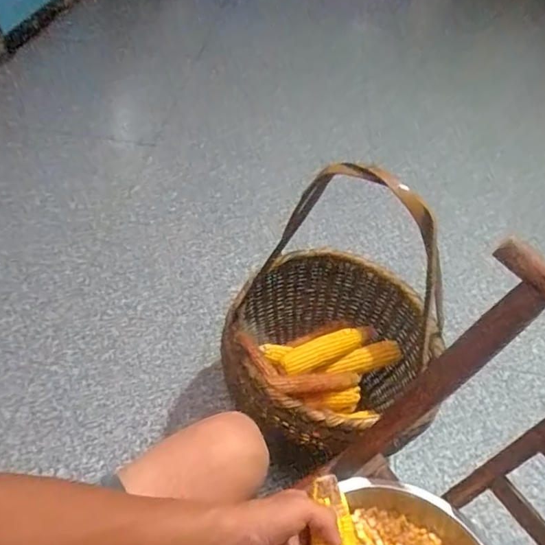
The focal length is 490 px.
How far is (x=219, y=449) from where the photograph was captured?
0.504 meters

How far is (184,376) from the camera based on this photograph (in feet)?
3.663

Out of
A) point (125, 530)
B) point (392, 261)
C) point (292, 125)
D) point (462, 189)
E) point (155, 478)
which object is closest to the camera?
point (125, 530)

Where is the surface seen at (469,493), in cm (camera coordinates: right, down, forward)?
(23.0, 25.9, 57.6)

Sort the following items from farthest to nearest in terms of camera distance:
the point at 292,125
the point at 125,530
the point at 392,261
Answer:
1. the point at 292,125
2. the point at 392,261
3. the point at 125,530

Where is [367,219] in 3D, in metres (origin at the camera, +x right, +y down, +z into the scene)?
(0.294, -0.165, 1.527)

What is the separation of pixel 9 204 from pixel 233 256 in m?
0.724

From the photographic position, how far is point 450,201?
1.637m

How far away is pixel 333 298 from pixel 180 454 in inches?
24.59

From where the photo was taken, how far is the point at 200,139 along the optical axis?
1.844 meters

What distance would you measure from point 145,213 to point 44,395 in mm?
645

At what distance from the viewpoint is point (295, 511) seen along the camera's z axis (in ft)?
1.522

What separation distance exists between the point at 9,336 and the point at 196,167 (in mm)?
841

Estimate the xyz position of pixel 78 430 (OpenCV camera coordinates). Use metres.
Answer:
(-0.402, 0.326, 1.013)

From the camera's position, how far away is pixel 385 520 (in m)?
0.604

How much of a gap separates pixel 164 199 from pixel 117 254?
0.883ft

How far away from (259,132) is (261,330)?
1.033 metres

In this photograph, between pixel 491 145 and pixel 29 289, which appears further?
pixel 491 145

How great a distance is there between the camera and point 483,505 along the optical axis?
94.7 centimetres

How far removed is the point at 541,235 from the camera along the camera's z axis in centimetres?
153.7

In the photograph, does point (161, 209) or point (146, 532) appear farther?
point (161, 209)

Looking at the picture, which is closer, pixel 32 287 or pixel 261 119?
pixel 32 287

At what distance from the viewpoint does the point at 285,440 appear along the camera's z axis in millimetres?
738
